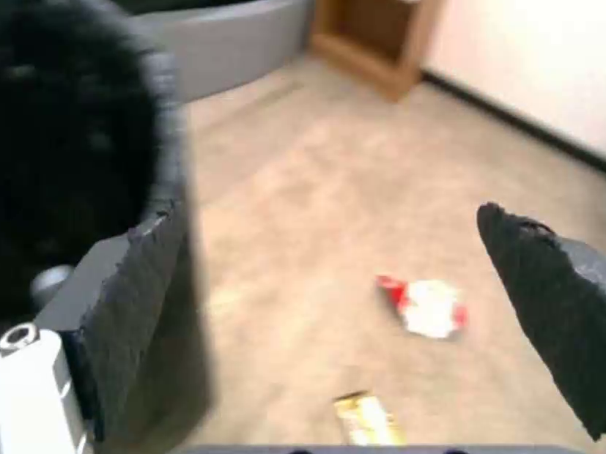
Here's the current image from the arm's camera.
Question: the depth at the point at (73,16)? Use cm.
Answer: 26.1 cm

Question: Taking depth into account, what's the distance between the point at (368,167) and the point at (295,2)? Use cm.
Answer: 59.6 cm

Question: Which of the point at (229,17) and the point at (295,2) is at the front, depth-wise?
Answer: The point at (229,17)

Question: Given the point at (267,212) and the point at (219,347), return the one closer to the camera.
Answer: The point at (219,347)

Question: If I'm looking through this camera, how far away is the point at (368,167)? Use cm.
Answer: 99.8 cm

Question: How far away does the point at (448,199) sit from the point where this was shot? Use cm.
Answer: 97.9 cm

